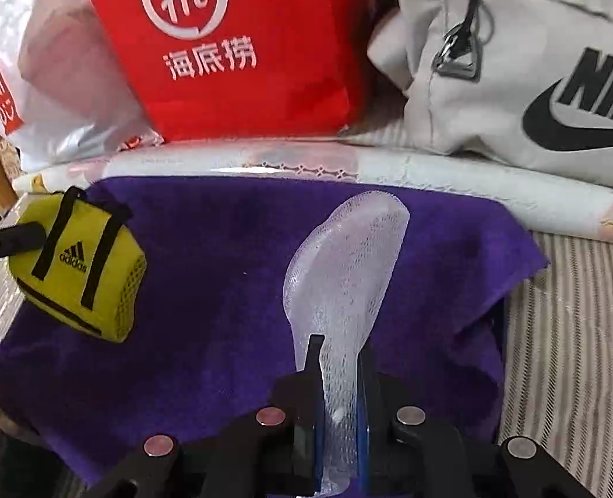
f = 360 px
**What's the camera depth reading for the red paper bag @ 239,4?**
21.7 centimetres.

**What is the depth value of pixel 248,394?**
18.4 centimetres.

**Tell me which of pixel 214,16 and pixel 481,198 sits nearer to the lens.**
Pixel 481,198.

